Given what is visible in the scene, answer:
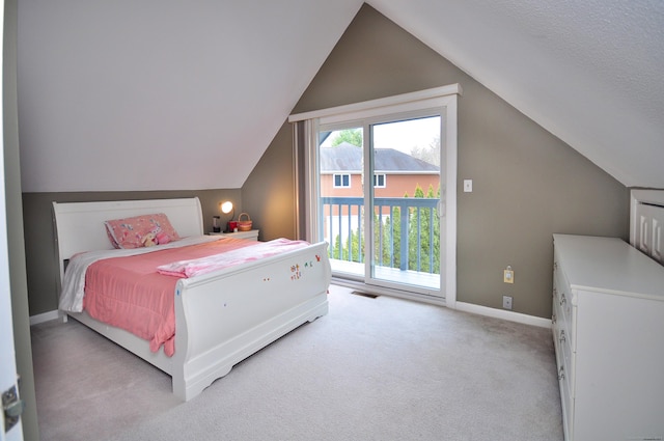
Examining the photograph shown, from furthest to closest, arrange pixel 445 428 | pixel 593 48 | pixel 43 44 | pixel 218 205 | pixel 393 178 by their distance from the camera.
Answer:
pixel 218 205, pixel 393 178, pixel 43 44, pixel 445 428, pixel 593 48

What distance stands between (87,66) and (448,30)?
2.53m

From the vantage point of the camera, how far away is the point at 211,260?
2.52m

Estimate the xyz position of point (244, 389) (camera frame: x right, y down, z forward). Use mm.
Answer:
(-523, 1009, 2062)

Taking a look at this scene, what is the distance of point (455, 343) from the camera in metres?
2.59

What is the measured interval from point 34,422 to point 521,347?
8.97 feet

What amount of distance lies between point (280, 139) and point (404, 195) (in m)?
1.82

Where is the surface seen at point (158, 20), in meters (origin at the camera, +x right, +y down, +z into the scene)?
(-1.25, -1.44, 2.48)

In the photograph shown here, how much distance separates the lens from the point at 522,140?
2861 mm

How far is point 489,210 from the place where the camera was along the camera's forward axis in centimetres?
308

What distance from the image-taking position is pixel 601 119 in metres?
1.65

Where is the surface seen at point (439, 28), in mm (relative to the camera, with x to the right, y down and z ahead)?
(752, -1344, 2420)

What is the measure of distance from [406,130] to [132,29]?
8.20 ft

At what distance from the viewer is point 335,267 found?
4.38m

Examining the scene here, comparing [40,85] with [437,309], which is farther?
[437,309]

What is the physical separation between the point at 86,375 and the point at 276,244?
1.61 meters

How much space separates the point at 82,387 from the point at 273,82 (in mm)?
3143

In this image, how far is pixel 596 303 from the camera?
138 centimetres

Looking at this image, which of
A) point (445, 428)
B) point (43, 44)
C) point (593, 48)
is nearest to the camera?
point (593, 48)

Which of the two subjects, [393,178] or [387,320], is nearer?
[387,320]

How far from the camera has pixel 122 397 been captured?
2.01 metres

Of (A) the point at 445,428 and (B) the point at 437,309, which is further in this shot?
(B) the point at 437,309

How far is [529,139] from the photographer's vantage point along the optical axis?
2.83 metres
